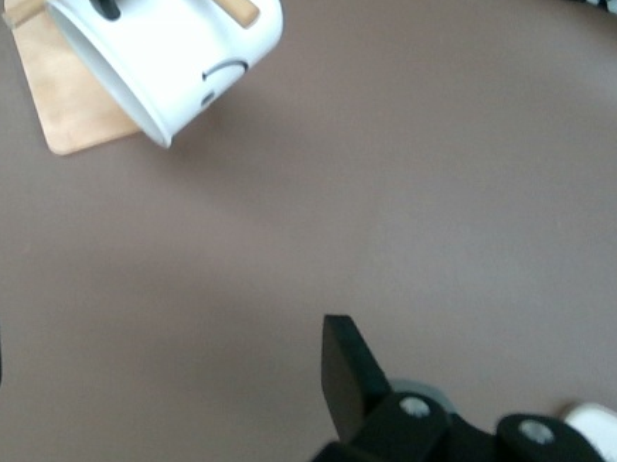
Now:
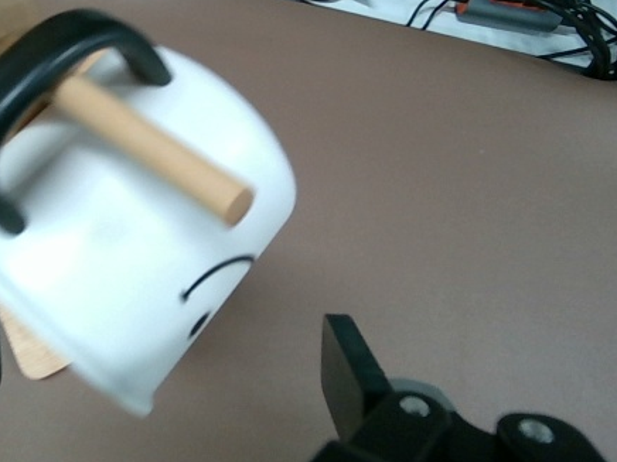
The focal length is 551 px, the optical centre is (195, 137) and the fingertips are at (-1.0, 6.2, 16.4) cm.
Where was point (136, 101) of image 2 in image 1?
out of view
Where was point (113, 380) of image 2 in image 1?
[157, 114]
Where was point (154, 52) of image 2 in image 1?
out of view
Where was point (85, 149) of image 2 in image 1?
out of view
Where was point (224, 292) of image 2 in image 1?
[225, 84]
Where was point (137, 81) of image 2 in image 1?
out of view
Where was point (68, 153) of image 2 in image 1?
out of view
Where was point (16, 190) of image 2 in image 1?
out of view
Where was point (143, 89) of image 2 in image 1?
out of view
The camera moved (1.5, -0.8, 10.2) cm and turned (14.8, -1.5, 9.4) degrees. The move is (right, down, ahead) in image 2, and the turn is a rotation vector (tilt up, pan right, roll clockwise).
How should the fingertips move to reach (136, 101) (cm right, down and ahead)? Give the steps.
Match in image 1: out of view, so can't triangulate
Depth by eye ≈ 15.8 cm
Right of the camera = (x - centre x) · depth / focal length = (136 - 195) · 15.8 / 551 = -1.7 cm
Down from the camera = (y - centre y) · depth / focal length = (101 - 137) · 15.8 / 551 = -1.0 cm
From the fingertips = (right, down, depth) - fingertips = (-1.7, -1.0, 15.8) - (-1.0, 6.2, 16.4) = (-0.7, -7.2, -0.6) cm
Is that point where the fingertips would close? no
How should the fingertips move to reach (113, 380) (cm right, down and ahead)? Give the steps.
Match in image 1: (157, 114)
Lens distortion: small
Corrected for the turn = (157, 114) rotated by (-14.8, 1.5, -9.4) degrees = (179, 263)
Disparity in y = 263 - 380 = -117 px
Pixels from centre = 263 - 137 = 126 px
Depth = (focal length · move down - pixels from centre · move ahead) / disparity = (551 · (-0.8) - 126 · 10.2) / (-117) = (-440.8 - 1285.2) / (-117) = -1726 / (-117) = 14.8 cm
Right of the camera = (x - centre x) · depth / focal length = (113 - 195) · 14.8 / 551 = -2.2 cm
Down from the camera = (y - centre y) · depth / focal length = (380 - 137) · 14.8 / 551 = 6.5 cm
From the fingertips = (right, down, depth) - fingertips = (-2.2, 6.5, 14.8) - (-1.0, 6.2, 16.4) = (-1.2, 0.3, -1.6) cm
Is that point where the fingertips would close? yes
